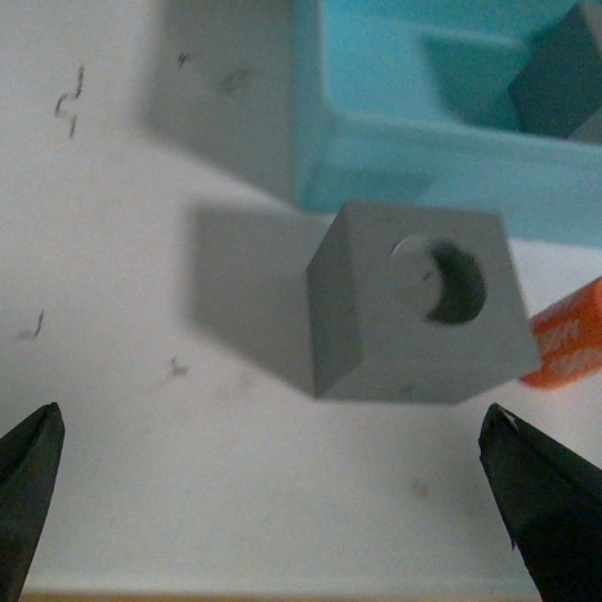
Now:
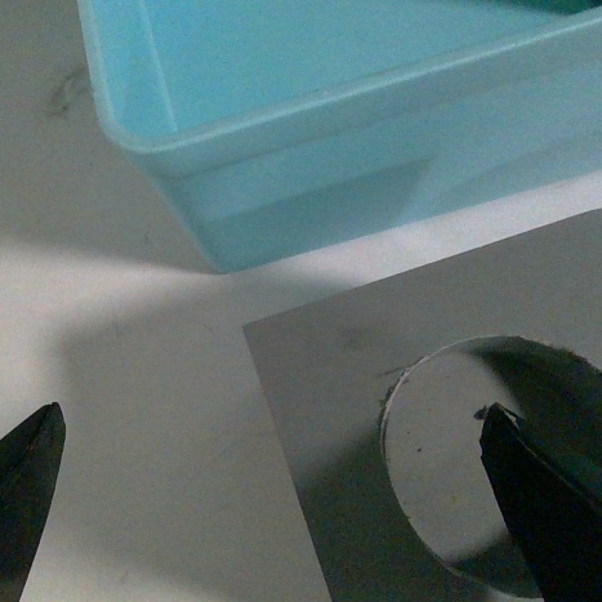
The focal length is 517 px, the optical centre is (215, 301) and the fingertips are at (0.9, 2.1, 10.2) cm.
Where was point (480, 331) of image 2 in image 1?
[438, 235]
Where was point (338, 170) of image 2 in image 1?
[400, 165]
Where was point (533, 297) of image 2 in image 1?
[463, 231]
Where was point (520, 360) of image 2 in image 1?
[448, 260]
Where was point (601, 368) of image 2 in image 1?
[478, 264]
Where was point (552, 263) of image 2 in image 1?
[474, 223]
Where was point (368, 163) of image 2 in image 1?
[412, 167]
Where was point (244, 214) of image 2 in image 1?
[345, 167]
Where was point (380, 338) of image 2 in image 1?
[400, 224]
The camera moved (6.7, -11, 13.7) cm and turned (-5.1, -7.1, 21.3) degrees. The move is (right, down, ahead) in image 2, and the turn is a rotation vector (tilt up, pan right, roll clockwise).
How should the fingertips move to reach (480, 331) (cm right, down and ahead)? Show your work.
Same point in image 1: (438, 235)
Lens distortion: small
Without the rotation = (438, 235) rotated by (5.1, 7.1, -21.3) degrees = (471, 87)
Shift in y = 87 - 331 = -244 px
Pixels from centre = 87 - 301 = -214 px
Depth = (focal length * move down - pixels from centre * move ahead) / shift = (517 * (-11) - (-214) * 13.7) / (-244) = (-5687 - (-2931.8)) / (-244) = -2755.2 / (-244) = 11.3 cm
Right of the camera = (x - centre x) * depth / focal length = (480 - 215) * 11.3 / 517 = 5.8 cm
Down from the camera = (y - centre y) * depth / focal length = (331 - 301) * 11.3 / 517 = 0.7 cm
From the fingertips = (right, down, depth) - fingertips = (5.8, 0.7, 11.3) - (0.9, 2.1, 10.2) = (4.9, -1.4, 1.1) cm
Would the fingertips close on that exact spot? no
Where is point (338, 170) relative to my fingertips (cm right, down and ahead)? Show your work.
Same point in image 1: (400, 165)
Lens distortion: small
Without the rotation = (400, 165) rotated by (5.1, 7.1, -21.3) degrees = (405, 32)
Shift in y = 32 - 170 = -138 px
Pixels from centre = 32 - 301 = -269 px
Depth = (focal length * move down - pixels from centre * move ahead) / shift = (517 * (-11) - (-269) * 13.7) / (-138) = (-5687 - (-3685.3)) / (-138) = -2001.7 / (-138) = 14.5 cm
Right of the camera = (x - centre x) * depth / focal length = (338 - 215) * 14.5 / 517 = 3.4 cm
Down from the camera = (y - centre y) * depth / focal length = (170 - 301) * 14.5 / 517 = -3.7 cm
From the fingertips = (right, down, depth) - fingertips = (3.4, -3.7, 14.5) - (0.9, 2.1, 10.2) = (2.5, -5.8, 4.3) cm
Would the fingertips close on that exact spot? no
